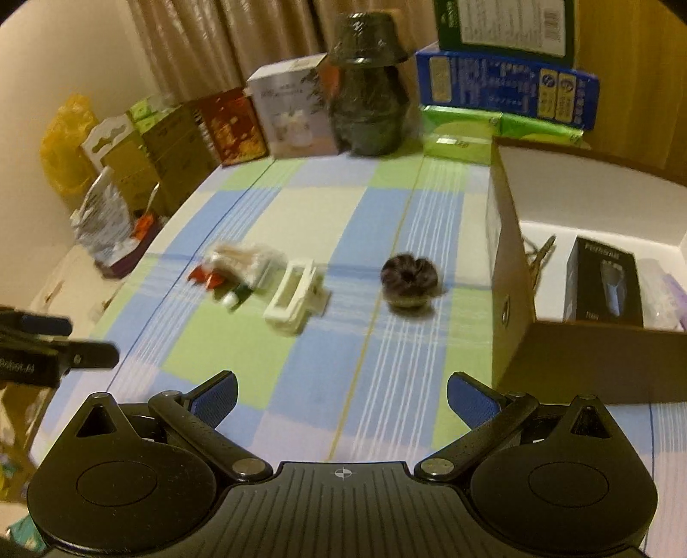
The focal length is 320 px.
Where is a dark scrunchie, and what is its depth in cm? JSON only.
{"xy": [406, 276], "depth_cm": 30.9}
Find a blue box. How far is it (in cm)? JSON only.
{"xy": [466, 80], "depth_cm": 36.2}
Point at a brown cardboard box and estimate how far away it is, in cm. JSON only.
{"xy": [566, 192], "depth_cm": 30.2}
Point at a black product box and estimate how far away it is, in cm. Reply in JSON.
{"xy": [602, 283], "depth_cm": 22.8}
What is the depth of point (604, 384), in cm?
17.7
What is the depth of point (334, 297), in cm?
34.3
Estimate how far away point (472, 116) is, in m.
0.399
